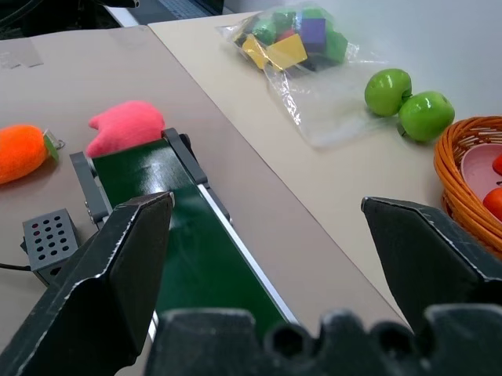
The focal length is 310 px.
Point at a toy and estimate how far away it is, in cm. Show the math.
Location: (26, 151)
Edges: (25, 125), (25, 175)
Size in the image = 175 - 125 = 50 px
Physical size ≈ 6.0 cm
Depth = focal length * physical size / size in the image = 310 * 6.0 / 50 = 37.2 cm
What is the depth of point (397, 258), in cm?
8.2
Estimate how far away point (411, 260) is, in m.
0.08
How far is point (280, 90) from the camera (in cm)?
53.0
